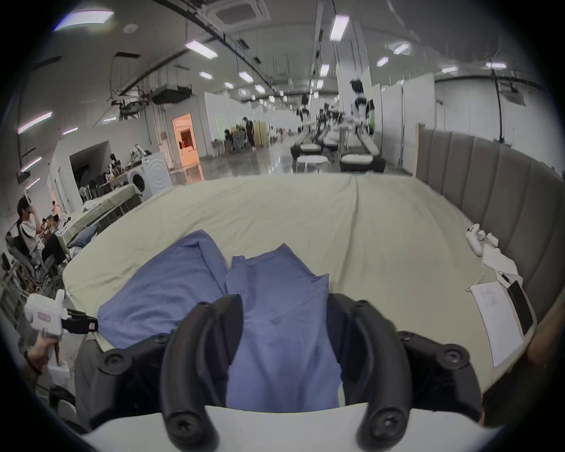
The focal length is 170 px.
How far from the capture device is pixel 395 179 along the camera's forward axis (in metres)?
0.888

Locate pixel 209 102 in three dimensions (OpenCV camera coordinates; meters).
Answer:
(-3.164, -5.395, 5.579)

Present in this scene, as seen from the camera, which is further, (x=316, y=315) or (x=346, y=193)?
(x=346, y=193)

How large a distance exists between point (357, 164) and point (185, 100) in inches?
304.78

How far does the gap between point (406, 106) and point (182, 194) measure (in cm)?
365.4

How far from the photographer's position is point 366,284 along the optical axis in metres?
0.307

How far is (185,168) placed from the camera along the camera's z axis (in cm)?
565.6

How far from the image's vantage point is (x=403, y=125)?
7.424 ft

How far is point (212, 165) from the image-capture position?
5.152 meters

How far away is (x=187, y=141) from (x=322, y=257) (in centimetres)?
848.3

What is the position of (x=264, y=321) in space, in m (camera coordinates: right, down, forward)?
(-0.032, 0.165, 0.258)

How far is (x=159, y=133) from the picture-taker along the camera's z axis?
545.7 centimetres

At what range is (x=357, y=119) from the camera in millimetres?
1868

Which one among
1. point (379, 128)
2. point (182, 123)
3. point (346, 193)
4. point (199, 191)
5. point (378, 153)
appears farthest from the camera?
point (182, 123)

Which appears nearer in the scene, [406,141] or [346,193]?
[346,193]

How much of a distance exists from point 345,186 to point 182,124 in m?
8.382

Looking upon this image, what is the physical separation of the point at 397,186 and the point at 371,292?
0.772m

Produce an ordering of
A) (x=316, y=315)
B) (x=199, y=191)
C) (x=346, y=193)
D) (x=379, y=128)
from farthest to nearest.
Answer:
(x=379, y=128) > (x=199, y=191) > (x=346, y=193) > (x=316, y=315)

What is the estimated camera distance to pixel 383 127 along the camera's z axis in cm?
305.5

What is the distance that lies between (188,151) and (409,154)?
820.9cm

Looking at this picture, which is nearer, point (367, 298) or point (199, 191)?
point (367, 298)

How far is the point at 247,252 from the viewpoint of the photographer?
436 mm

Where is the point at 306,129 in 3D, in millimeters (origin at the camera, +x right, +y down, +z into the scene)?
(557, -2203, 3404)
